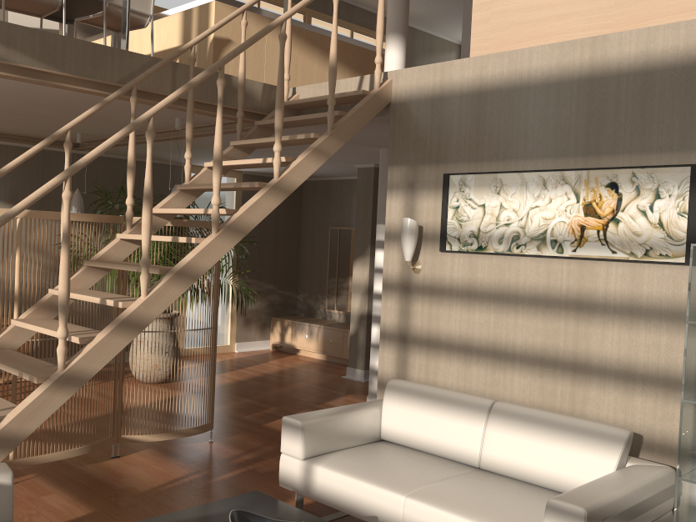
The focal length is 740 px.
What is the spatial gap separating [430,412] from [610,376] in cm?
97

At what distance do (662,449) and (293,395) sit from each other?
4.16 metres

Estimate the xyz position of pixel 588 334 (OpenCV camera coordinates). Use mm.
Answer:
(1290, 395, 3976)

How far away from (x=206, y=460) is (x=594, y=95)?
338 centimetres

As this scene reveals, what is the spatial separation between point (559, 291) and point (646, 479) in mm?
1182

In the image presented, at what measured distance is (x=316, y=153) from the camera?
4.51 metres

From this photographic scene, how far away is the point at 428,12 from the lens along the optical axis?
11.4 m

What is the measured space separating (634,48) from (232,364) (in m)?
6.22

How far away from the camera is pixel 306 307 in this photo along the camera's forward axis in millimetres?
10447

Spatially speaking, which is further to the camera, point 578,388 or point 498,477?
point 578,388

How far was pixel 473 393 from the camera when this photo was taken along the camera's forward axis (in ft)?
14.7

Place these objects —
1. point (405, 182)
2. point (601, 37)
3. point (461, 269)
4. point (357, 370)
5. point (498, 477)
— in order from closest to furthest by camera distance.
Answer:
1. point (498, 477)
2. point (601, 37)
3. point (461, 269)
4. point (405, 182)
5. point (357, 370)

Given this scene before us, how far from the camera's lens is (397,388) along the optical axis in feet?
14.2

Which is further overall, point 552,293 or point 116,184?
point 116,184

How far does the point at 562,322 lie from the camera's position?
4.09 m

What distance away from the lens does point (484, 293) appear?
4.44 metres

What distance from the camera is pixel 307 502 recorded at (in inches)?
171

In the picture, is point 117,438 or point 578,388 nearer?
point 578,388

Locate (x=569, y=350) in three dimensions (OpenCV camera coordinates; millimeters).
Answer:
(1209, 489, 4049)

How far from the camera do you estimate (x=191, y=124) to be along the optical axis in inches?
195

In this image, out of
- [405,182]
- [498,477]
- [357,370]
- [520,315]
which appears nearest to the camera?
[498,477]

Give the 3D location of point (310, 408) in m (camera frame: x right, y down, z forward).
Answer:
(-0.34, 1.35, 6.76)

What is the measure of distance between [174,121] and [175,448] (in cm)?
267
